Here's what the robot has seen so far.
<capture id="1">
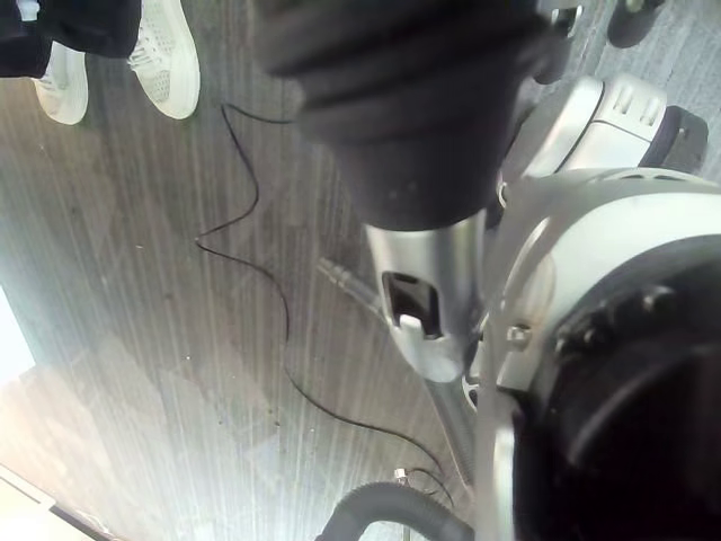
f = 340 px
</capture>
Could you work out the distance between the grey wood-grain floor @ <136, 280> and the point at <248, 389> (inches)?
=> 15.8 in
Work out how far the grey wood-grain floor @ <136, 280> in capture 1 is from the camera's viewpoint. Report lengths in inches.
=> 34.3 in
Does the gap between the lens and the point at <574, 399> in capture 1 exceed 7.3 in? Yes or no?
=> no
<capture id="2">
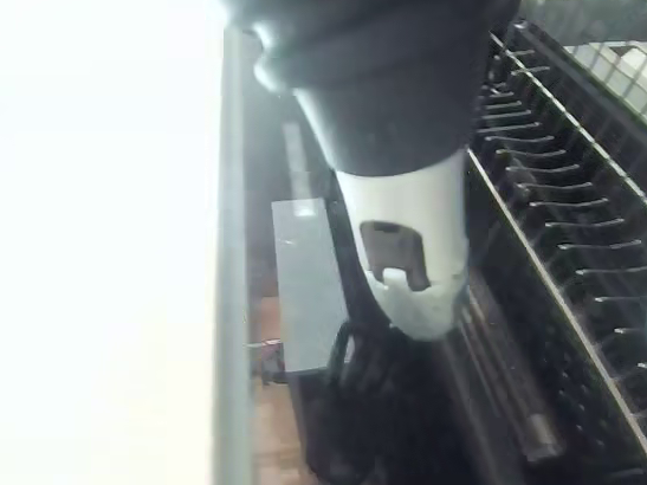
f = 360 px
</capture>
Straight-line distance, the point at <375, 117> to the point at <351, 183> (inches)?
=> 0.7 in
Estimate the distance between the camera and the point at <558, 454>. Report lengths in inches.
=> 5.4 in
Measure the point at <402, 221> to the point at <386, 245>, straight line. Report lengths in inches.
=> 0.3 in
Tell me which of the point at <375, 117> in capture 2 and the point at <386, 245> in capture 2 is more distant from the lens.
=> the point at <386, 245> in capture 2
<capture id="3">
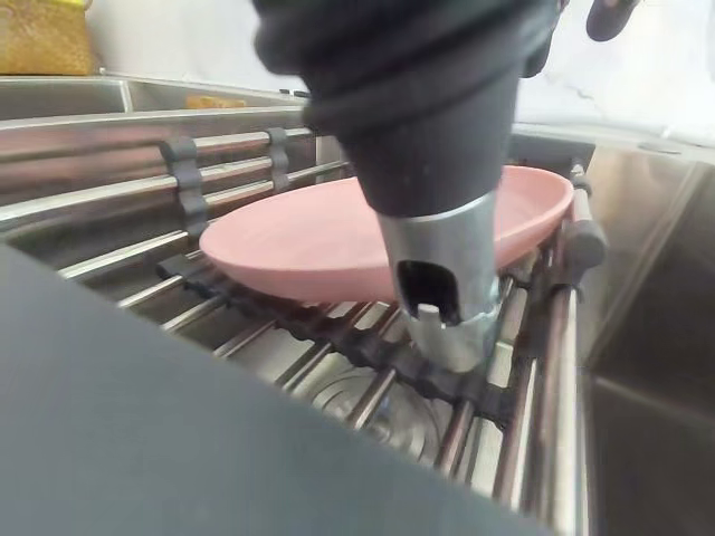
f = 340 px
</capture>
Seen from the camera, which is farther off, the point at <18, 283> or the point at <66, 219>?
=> the point at <66, 219>
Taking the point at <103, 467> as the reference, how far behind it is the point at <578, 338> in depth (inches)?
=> 1.7 in
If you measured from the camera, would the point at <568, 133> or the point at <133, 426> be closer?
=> the point at <133, 426>
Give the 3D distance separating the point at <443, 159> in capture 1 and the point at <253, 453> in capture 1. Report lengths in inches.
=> 43.5 in
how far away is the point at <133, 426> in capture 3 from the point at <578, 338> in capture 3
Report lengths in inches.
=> 3.6 in
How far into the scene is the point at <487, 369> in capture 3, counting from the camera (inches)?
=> 4.0 in
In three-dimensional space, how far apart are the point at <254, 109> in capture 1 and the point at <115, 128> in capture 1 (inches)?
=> 13.1 in
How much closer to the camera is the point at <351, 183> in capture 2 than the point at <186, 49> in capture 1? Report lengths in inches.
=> 18.7 in
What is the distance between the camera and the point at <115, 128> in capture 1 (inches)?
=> 28.1 in
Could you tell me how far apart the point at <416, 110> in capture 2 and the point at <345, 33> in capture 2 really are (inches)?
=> 0.8 in
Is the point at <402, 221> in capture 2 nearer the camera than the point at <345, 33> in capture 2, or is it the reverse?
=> the point at <345, 33> in capture 2
